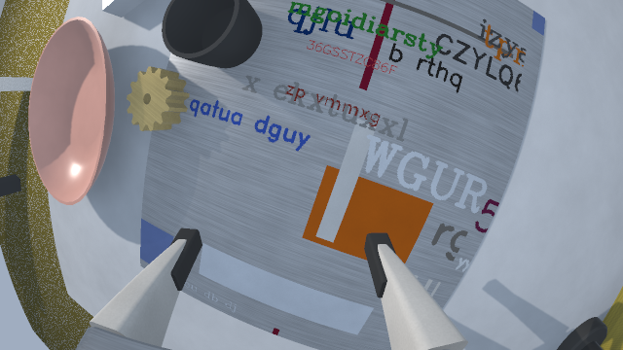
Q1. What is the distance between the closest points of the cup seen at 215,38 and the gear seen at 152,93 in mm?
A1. 22

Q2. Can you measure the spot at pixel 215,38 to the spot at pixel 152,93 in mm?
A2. 61

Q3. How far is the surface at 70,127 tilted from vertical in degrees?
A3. 88

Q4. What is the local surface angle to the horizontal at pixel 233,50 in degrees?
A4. 88

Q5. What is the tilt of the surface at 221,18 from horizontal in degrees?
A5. 1

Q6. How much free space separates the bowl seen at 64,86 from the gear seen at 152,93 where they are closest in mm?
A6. 14

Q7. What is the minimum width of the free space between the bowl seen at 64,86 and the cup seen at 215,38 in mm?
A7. 66

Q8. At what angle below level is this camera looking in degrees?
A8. 76

